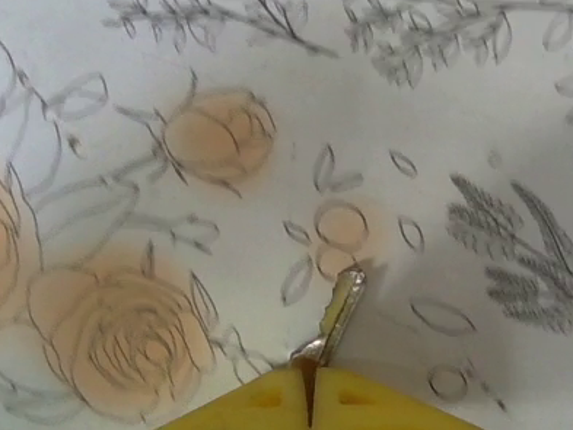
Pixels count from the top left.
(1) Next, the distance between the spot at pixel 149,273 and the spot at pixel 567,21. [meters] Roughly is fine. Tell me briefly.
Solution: Approximately 0.08 m.
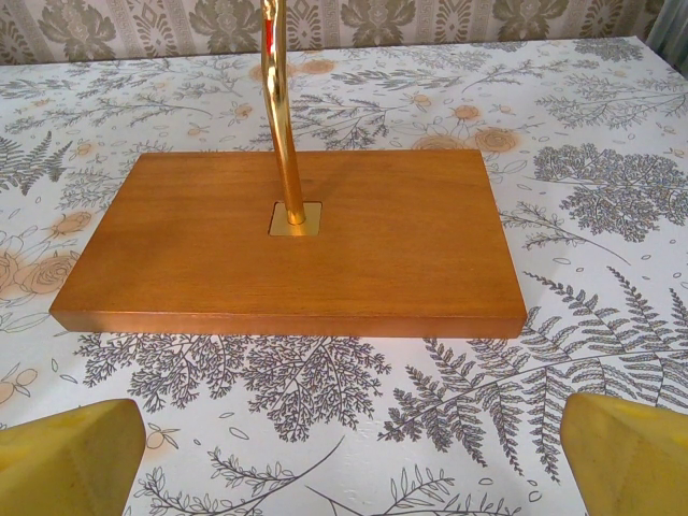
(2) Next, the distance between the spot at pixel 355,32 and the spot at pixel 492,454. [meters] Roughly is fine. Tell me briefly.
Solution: Approximately 0.38 m.
